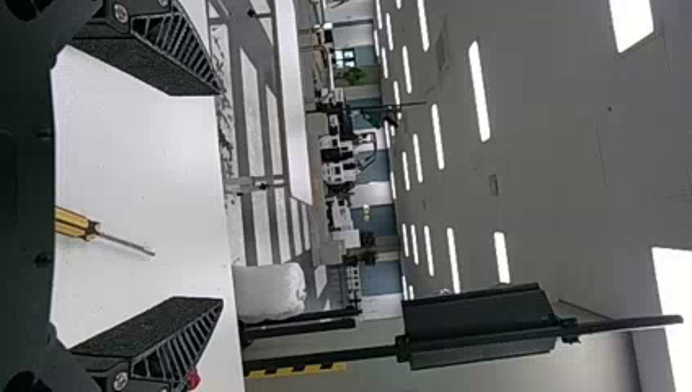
**What is the true 3D distance from pixel [160, 151] to pixel [567, 348]?
A. 2.77 meters
B. 1.26 meters**
A.

**What is the true 3D distance from pixel [390, 283] to pixel [230, 35]?
A. 21.53 meters
B. 10.70 meters**
B.

**What is the true 3D distance from pixel [82, 115] to pixel [655, 103]?
A. 5.23 meters
B. 2.55 meters
C. 1.24 meters
D. 0.61 meters**
B.

